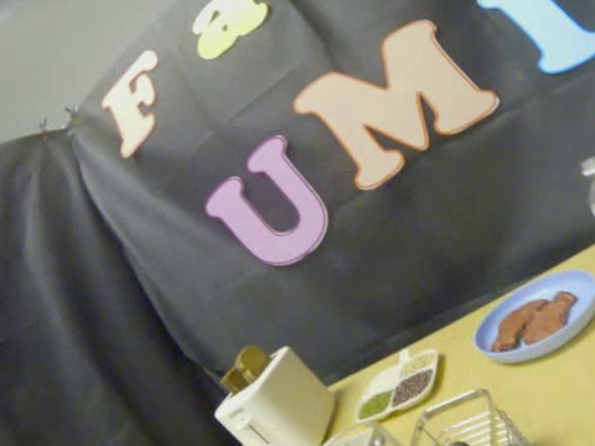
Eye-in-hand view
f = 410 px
Operator: distance camera the surface at x=347, y=16
[cm] Format: JSON
Robot: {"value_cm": 85.4}
Operator: Range to the surface at x=428, y=202? [cm] Format: JSON
Robot: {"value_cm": 82.2}
Operator: I'd like the distance from the camera to the surface at x=580, y=87. [cm] Format: JSON
Robot: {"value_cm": 60.9}
Operator: Find the distance between the surface at x=366, y=164 and the camera. [cm] Format: JSON
Robot: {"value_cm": 87.3}
